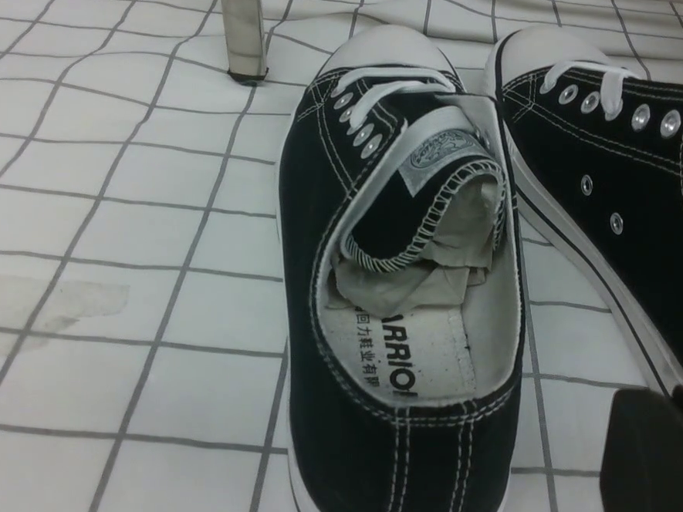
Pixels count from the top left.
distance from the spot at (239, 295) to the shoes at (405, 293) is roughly 0.067 m
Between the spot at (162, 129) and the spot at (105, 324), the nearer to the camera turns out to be the spot at (105, 324).
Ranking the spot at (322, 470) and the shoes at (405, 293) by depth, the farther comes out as the shoes at (405, 293).
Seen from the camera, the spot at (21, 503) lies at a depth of 0.218 m.
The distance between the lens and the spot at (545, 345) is 0.272 m.
